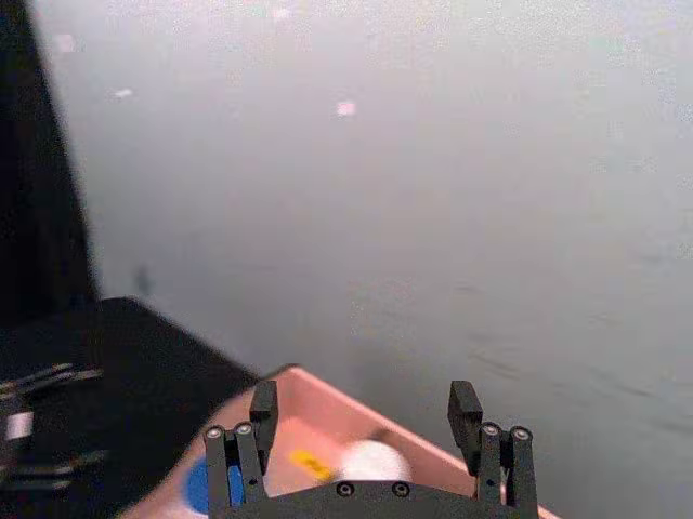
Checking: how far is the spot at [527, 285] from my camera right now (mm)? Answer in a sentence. The photo places the spot at [527, 285] at a depth of 321 mm.
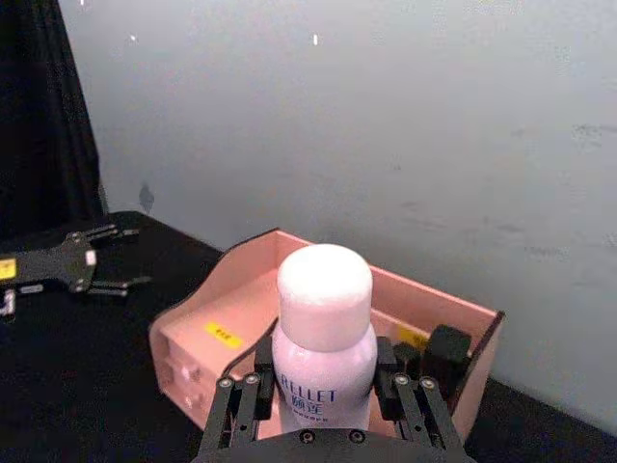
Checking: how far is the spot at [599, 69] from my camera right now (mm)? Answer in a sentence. The photo places the spot at [599, 69] at a depth of 308 mm.
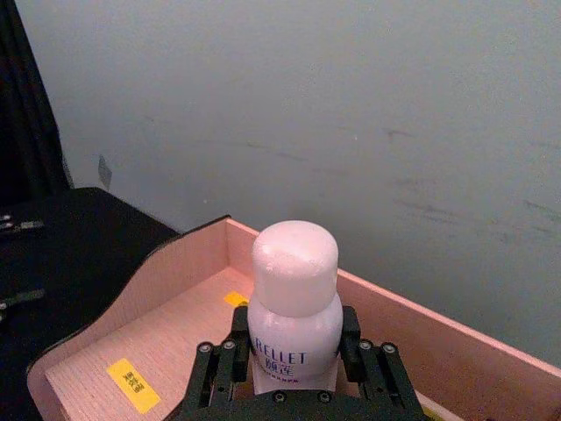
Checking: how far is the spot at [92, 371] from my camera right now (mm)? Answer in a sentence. The photo places the spot at [92, 371] at a depth of 239 mm.
